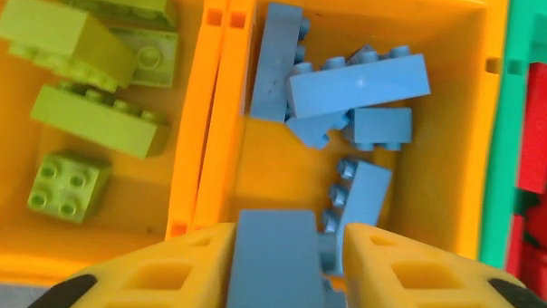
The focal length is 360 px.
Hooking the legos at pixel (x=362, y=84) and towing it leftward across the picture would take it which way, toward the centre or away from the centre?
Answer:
toward the centre
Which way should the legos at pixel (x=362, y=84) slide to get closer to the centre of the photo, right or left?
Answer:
left
